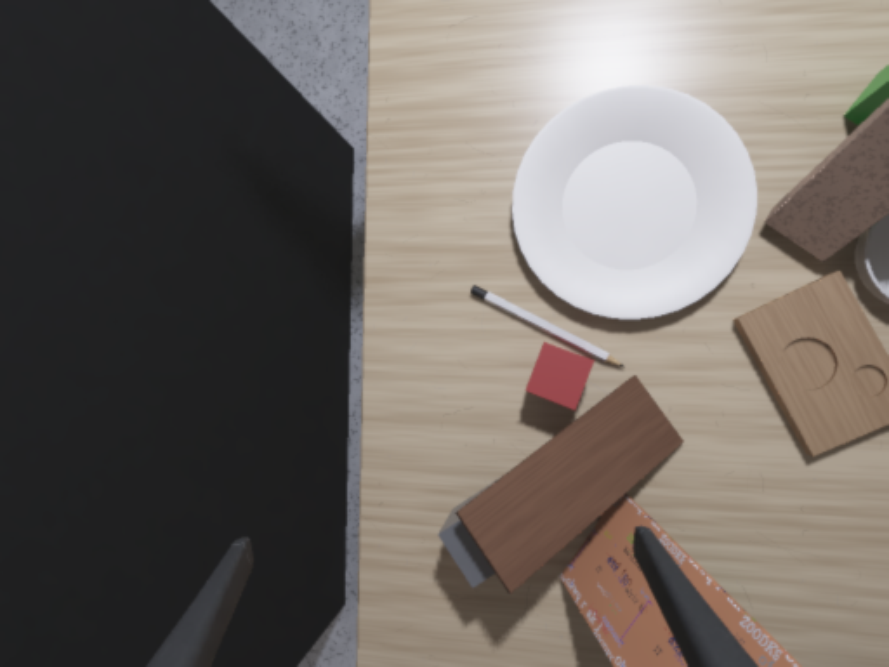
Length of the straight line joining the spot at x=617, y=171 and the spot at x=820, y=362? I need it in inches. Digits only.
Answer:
8.1
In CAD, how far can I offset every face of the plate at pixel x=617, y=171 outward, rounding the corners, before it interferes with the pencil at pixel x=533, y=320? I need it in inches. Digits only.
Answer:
0.9
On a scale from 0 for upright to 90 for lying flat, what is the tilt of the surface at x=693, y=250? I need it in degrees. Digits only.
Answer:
68
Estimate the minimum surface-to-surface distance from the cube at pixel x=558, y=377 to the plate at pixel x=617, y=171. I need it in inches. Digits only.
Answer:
1.3
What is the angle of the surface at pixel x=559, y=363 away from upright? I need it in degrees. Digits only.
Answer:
90
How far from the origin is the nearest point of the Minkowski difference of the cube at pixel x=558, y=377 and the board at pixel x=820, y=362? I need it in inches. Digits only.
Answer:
4.3
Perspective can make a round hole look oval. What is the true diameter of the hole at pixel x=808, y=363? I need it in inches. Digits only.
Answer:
1.5
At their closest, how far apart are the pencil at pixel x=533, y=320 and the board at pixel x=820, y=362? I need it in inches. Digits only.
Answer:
3.4
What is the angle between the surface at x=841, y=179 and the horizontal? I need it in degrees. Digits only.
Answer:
56
